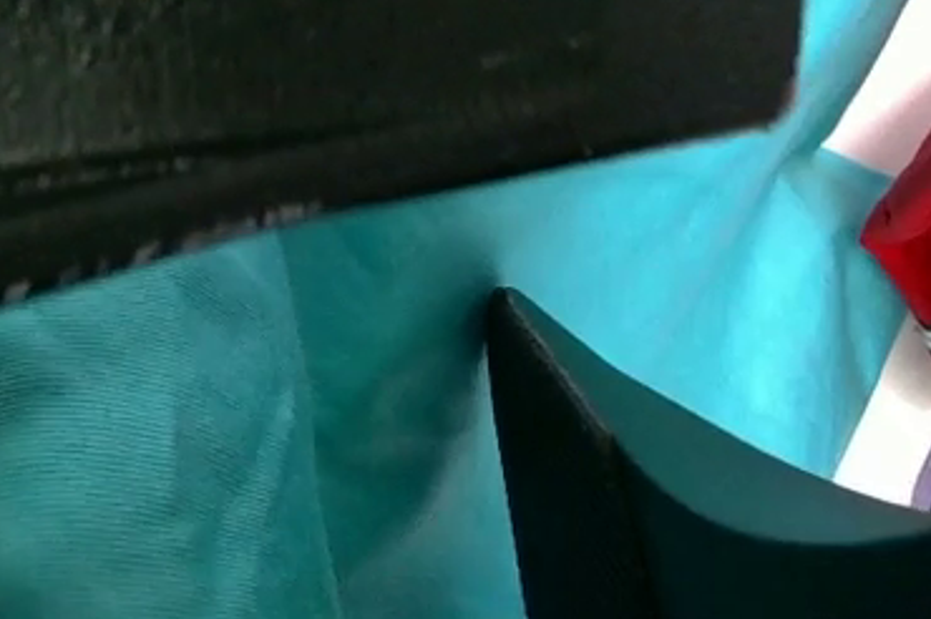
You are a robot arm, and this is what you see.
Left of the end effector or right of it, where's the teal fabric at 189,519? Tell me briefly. Left, as far as I can tell.
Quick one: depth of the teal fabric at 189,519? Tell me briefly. Around 0.074 m.
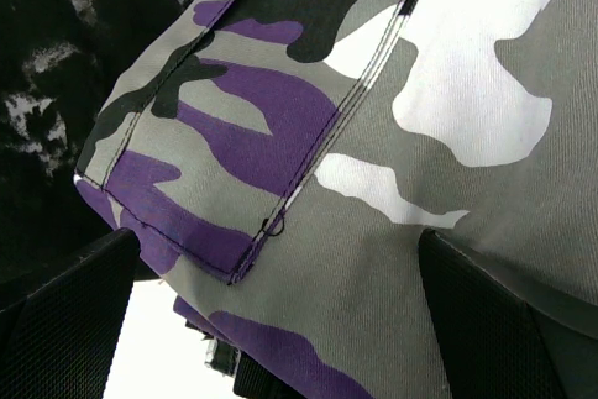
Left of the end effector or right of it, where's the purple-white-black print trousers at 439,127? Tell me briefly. Right, as far as I can tell.
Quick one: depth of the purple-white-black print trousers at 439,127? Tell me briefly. Around 0.151 m.
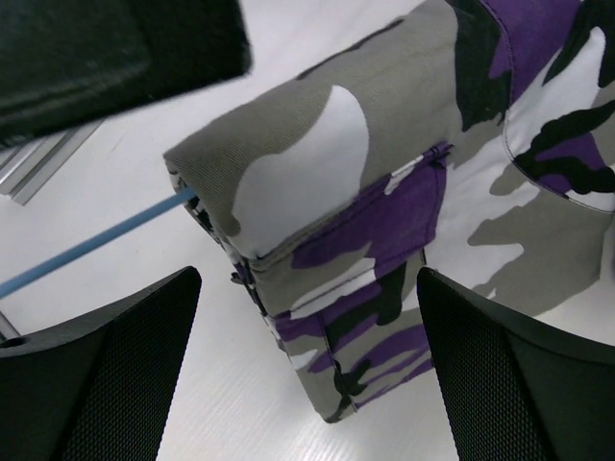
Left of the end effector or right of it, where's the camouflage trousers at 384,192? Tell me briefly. Right, as far as I can tell.
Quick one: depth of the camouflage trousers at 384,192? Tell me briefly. Around 0.153 m.
